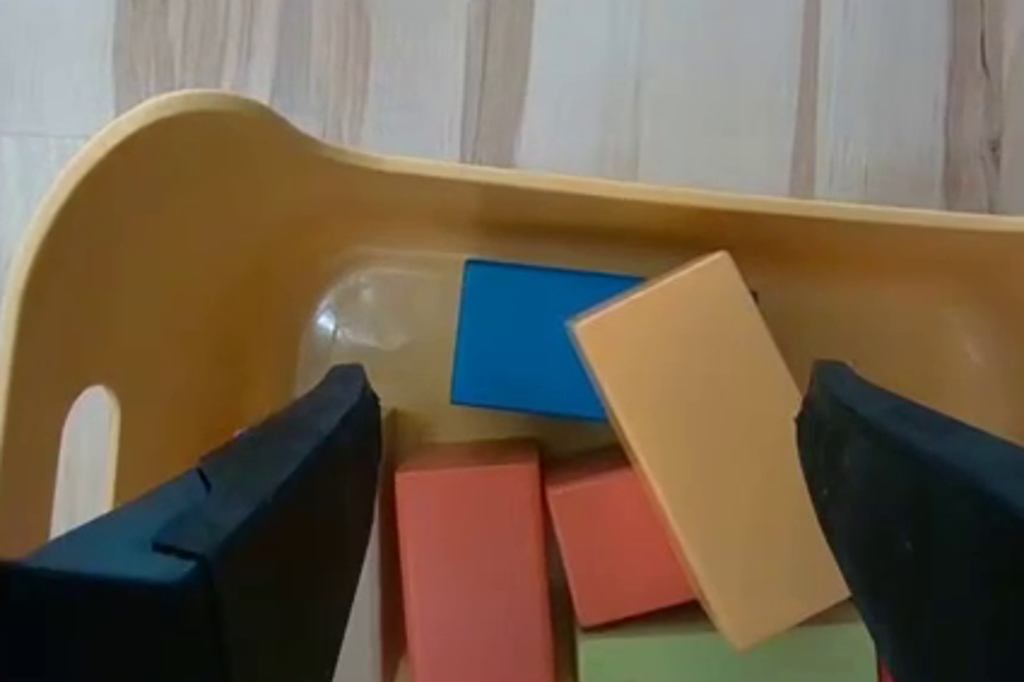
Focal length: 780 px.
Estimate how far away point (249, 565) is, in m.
0.065
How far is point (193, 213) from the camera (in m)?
0.142
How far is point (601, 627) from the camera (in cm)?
16.8
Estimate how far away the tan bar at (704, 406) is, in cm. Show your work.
True size ≈ 6.6 cm
Edge pixels: (646, 287), (808, 617)
Apparent size = √((808 − 646)² + (617 − 287)²) = 368 px
Distance = focal length × true size / apparent size = 780 × 6.6 / 368 = 14.0 cm
